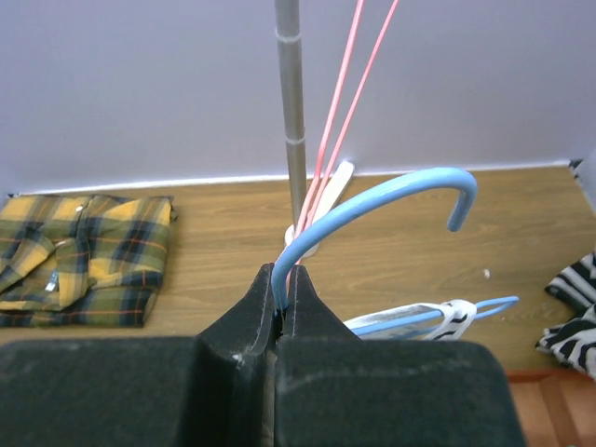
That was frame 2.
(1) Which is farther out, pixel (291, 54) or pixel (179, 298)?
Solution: Pixel (179, 298).
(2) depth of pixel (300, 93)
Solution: Approx. 14.5 in.
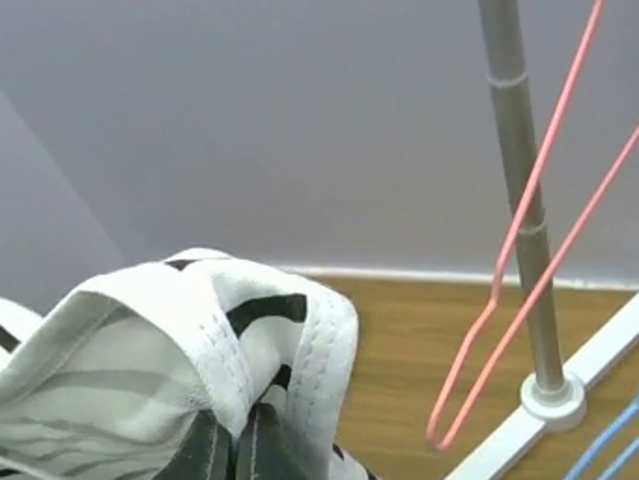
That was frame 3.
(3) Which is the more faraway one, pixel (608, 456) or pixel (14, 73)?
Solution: Pixel (14, 73).
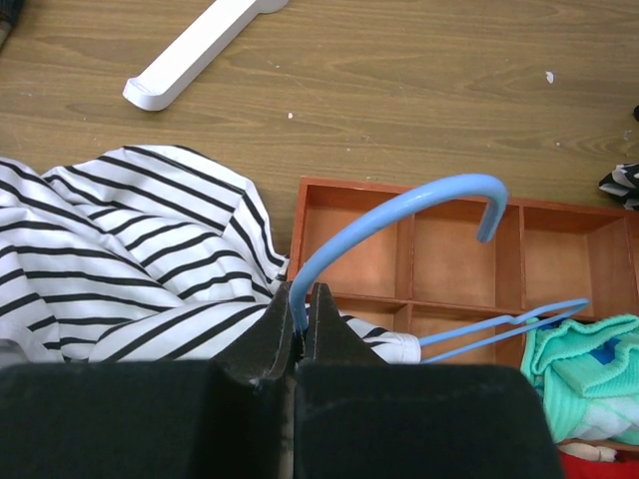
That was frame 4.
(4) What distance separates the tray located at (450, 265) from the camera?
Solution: Approx. 13.2 in.
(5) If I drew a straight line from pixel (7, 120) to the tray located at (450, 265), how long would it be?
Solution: Approx. 16.8 in.
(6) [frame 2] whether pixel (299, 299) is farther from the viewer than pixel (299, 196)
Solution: No.
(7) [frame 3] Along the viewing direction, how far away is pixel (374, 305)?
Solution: Approx. 34.3 in.
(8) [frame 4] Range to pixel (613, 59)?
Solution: Approx. 15.9 in.
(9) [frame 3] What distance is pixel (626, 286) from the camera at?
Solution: Approx. 30.7 in.
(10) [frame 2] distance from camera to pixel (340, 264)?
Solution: Approx. 24.4 in.
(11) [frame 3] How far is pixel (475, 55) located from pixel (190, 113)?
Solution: Approx. 12.8 in.
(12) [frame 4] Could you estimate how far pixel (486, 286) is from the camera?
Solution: Approx. 13.1 in.
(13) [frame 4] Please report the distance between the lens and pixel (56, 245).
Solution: Approx. 10.8 in.
